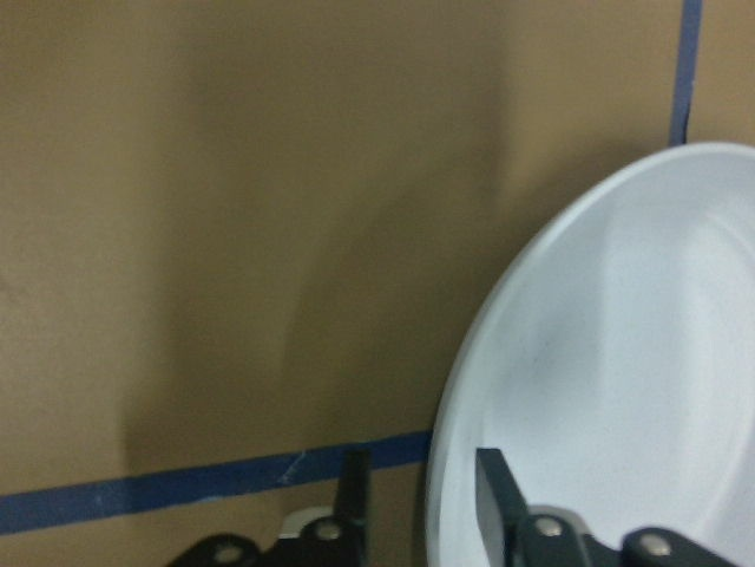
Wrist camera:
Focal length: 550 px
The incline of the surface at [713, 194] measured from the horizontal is 33 degrees.
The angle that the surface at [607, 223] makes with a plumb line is 79 degrees.
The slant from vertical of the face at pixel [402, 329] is 90 degrees.
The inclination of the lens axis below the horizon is 66 degrees.
